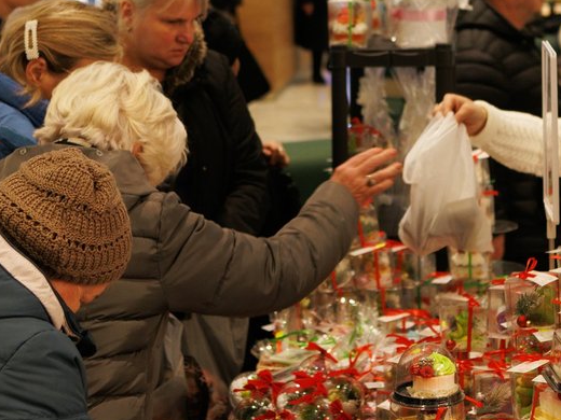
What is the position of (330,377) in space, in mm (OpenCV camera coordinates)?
(114, 382, 3266)

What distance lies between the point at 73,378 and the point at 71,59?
1.31 metres

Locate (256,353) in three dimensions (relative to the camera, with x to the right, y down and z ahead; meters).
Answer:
(-0.06, 0.37, 3.71)

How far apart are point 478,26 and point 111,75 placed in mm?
2281

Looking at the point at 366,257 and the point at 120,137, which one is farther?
the point at 366,257

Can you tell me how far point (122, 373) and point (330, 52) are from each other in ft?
4.74

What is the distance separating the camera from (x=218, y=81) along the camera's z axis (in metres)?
4.05

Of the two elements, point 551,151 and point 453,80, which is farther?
point 453,80

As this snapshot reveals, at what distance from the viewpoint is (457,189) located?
346 centimetres

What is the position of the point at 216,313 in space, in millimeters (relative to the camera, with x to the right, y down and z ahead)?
(-127, 205, 2836)

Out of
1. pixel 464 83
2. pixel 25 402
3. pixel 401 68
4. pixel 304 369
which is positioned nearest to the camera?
pixel 25 402

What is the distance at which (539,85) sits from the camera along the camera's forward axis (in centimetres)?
481

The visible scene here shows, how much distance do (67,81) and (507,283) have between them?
101 cm

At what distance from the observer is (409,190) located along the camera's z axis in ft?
13.0

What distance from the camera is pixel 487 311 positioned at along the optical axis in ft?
10.6

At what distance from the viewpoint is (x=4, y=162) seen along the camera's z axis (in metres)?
2.71

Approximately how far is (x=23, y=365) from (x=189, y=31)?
200cm

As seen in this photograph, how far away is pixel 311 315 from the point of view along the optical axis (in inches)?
148

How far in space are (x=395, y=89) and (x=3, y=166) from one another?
203 centimetres

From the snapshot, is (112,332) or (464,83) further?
(464,83)

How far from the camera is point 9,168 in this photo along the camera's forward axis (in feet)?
8.75

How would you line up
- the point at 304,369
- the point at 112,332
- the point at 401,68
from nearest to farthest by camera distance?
the point at 112,332, the point at 304,369, the point at 401,68

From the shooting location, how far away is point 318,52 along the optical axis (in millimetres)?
13210
